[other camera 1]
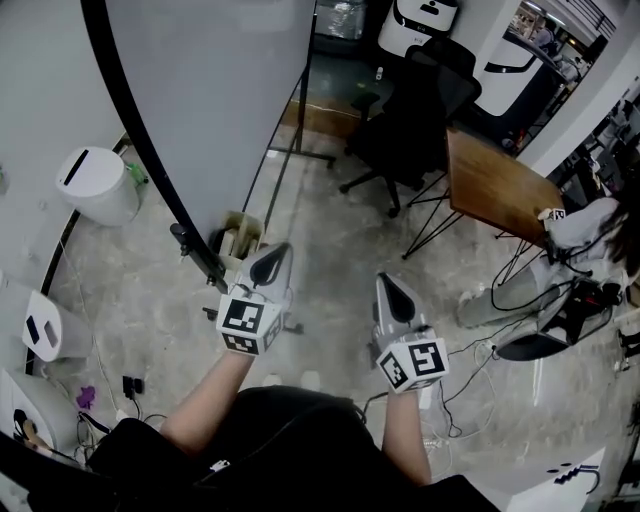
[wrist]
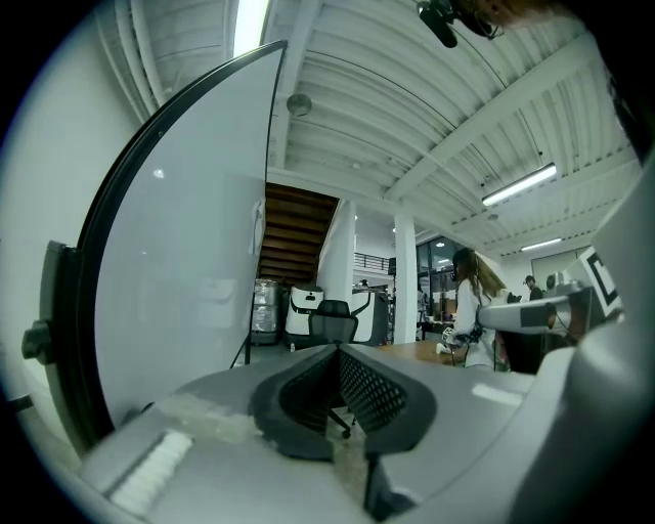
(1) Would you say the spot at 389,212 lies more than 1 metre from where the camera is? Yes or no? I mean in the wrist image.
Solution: Yes.
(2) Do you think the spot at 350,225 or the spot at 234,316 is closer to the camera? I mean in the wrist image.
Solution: The spot at 234,316.
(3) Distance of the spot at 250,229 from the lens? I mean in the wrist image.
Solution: Approx. 0.62 metres.
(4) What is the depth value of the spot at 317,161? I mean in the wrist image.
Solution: Approx. 1.82 metres.
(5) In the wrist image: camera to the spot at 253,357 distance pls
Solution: Approx. 1.71 metres.
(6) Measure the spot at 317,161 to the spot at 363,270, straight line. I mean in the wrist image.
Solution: Approx. 3.10 metres.
